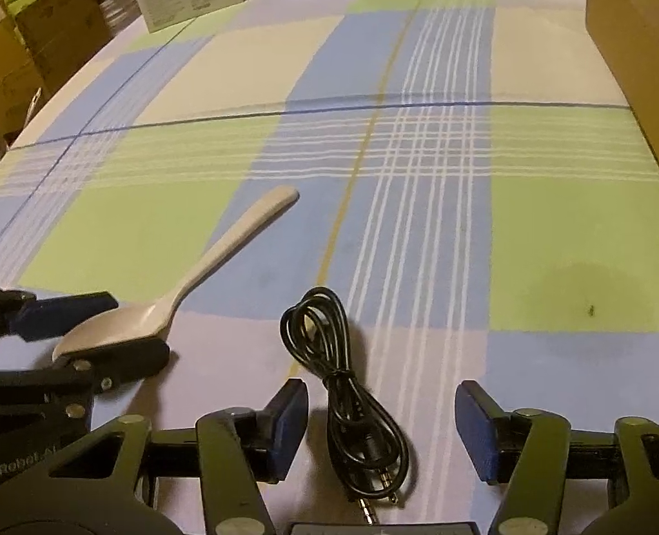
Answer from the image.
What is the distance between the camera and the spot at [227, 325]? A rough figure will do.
9 inches.
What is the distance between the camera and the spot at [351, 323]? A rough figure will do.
8 inches.
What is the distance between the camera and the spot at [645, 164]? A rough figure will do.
9 inches.
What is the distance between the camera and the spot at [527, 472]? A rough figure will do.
3 inches.
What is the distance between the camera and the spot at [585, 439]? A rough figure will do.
3 inches.
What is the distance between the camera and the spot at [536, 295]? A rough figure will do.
7 inches.
